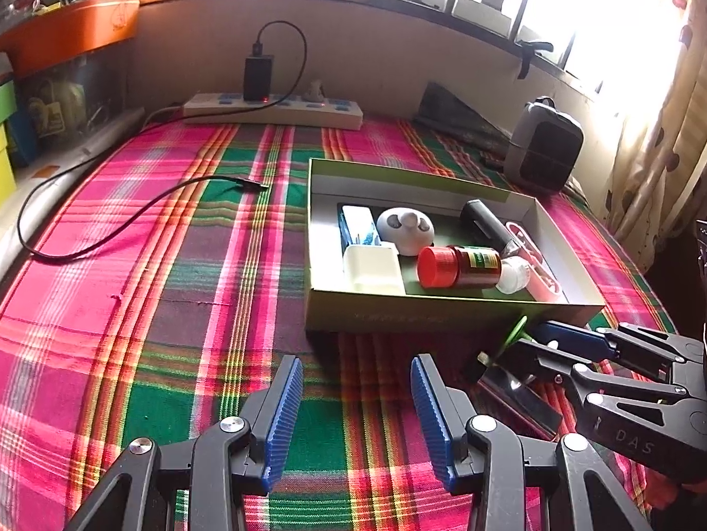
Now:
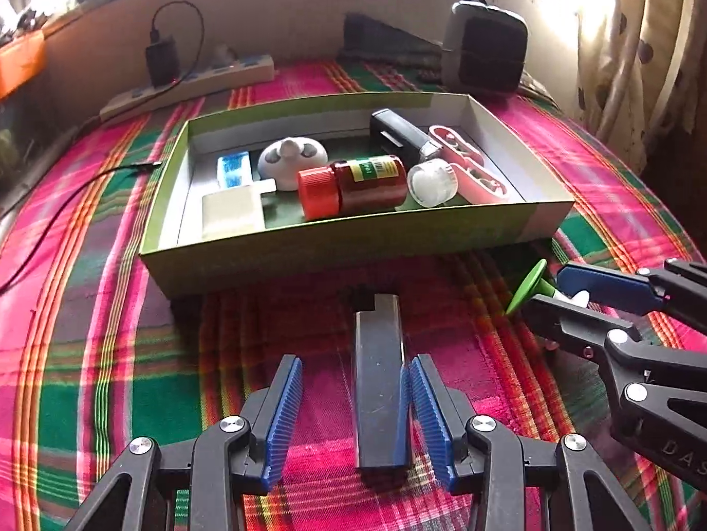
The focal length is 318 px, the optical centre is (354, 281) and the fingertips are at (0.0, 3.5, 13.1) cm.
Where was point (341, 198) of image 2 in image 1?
[458, 277]
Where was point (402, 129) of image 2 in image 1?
[492, 223]
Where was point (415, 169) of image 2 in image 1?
[503, 262]
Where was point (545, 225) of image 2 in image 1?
[581, 320]
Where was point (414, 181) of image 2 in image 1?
[501, 272]
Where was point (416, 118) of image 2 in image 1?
[495, 211]
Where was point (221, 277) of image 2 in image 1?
[367, 324]
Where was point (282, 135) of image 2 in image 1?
[387, 198]
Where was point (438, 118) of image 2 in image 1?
[508, 212]
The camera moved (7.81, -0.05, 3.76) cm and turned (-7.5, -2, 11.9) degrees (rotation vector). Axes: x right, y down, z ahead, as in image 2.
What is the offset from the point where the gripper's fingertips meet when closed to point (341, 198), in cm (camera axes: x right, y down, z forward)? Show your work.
Match in image 1: (458, 277)
Lens distortion: small
Without the rotation = (458, 277) rotated by (7.5, 2, -11.9) degrees = (464, 212)
Disparity in x = 464 - 341 = 123 px
Pixels from centre = 464 - 354 = 110 px
Depth = (focal length * move right - pixels from centre * move ahead) / disparity = (318 * 7.81 - 110 * 3.76) / 123 = (2483.58 - 413.6) / 123 = 2069.98 / 123 = 16.8 cm
Right of the camera = (x - centre x) * depth / focal length = (341 - 354) * 16.8 / 318 = -0.7 cm
Down from the camera = (y - centre y) * depth / focal length = (198 - 281) * 16.8 / 318 = -4.4 cm
From the fingertips = (right, down, depth) - fingertips = (-0.7, -4.4, 16.8) - (0.0, 3.5, 13.1) = (-0.7, -7.9, 3.7) cm
Between the fingers? no
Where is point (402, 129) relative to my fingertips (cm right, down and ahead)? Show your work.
Match in image 1: (492, 223)
Lens distortion: too large to triangulate
Estimated depth ≈ 20.2 cm
Right of the camera ≈ 3.3 cm
Down from the camera ≈ -10.6 cm
From the fingertips = (right, down, depth) - fingertips = (3.3, -10.6, 20.2) - (0.0, 3.5, 13.1) = (3.3, -14.1, 7.1) cm
Between the fingers? no
